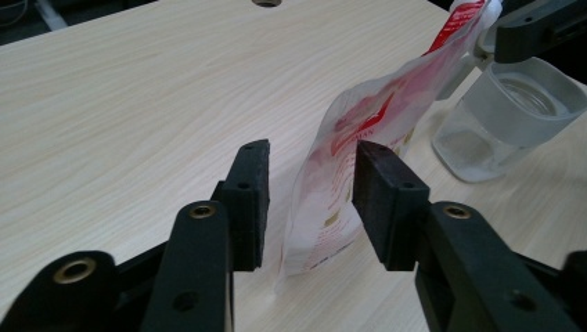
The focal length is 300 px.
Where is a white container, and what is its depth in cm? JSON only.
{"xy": [483, 134], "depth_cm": 27.3}
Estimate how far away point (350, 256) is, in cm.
25.9
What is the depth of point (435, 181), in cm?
31.3
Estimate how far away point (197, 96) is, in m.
0.345
